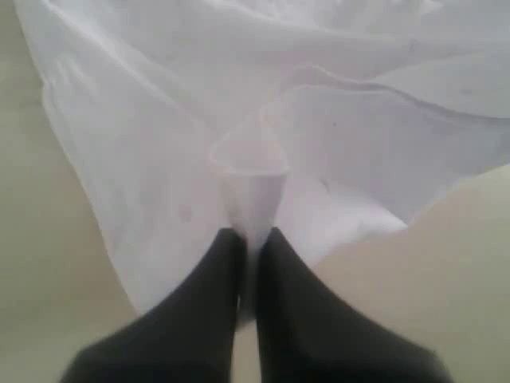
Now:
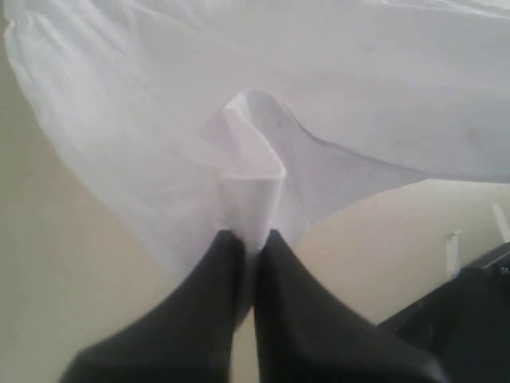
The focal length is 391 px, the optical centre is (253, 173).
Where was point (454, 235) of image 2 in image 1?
out of view
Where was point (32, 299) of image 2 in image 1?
out of view
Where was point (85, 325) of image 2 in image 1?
out of view
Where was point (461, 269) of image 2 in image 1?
out of view
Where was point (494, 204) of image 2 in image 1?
out of view
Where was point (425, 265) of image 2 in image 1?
out of view
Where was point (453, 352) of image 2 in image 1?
out of view
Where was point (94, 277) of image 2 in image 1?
out of view
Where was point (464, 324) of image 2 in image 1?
out of view
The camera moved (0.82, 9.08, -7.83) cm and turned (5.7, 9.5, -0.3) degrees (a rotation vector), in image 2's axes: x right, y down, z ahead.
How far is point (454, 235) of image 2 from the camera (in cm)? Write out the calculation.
In image 1: out of view, so can't triangulate
Depth by eye ≈ 45.6 cm
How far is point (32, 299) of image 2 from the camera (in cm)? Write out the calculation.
In image 1: out of view, so can't triangulate
Depth by eye ≈ 25.1 cm
